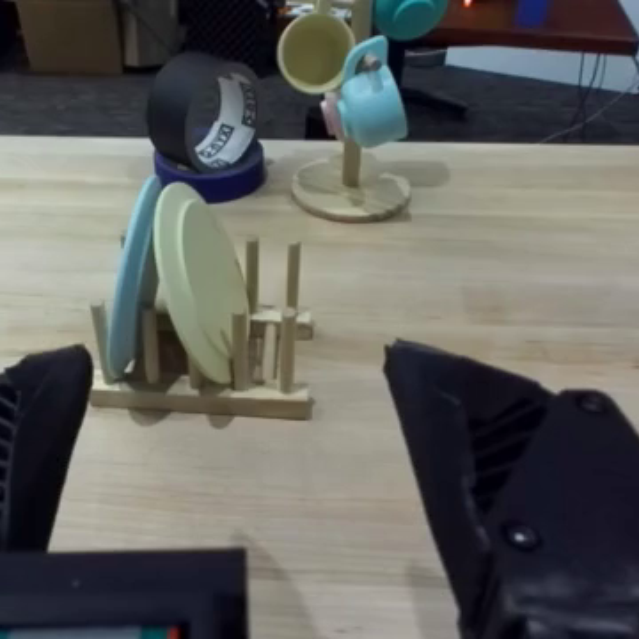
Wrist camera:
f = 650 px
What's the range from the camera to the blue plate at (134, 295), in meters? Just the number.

0.317

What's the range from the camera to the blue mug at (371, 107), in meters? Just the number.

0.451

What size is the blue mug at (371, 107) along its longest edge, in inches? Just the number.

2.7

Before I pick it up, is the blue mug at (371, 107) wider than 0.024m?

yes

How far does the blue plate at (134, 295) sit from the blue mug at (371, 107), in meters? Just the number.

0.239

